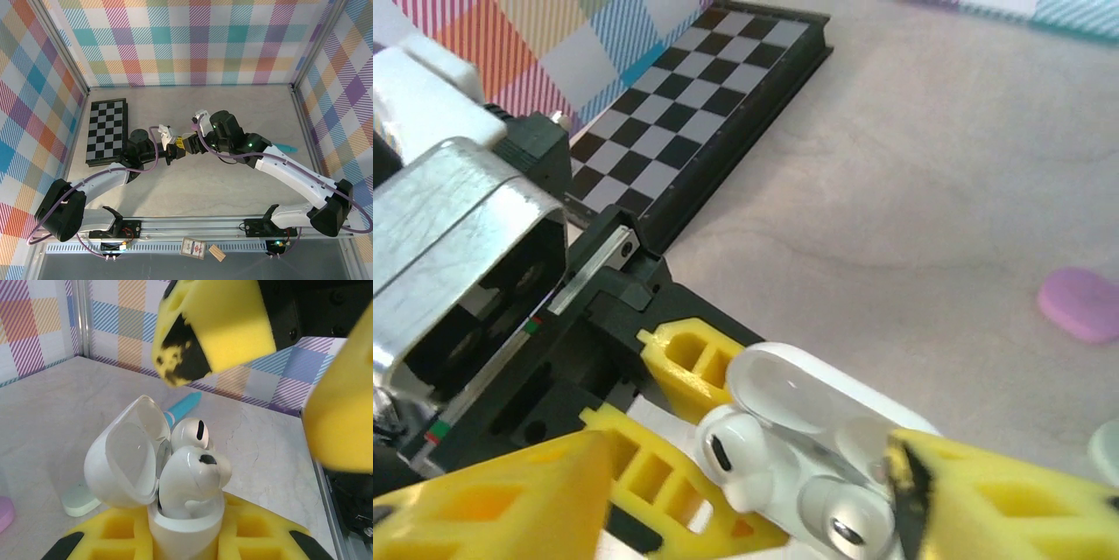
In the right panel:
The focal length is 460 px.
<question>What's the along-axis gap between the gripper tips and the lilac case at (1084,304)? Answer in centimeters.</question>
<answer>Roughly 20.9 centimeters ahead of the tips.</answer>
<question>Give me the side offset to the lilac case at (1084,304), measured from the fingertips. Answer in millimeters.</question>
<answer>Just about 236 millimeters right.</answer>
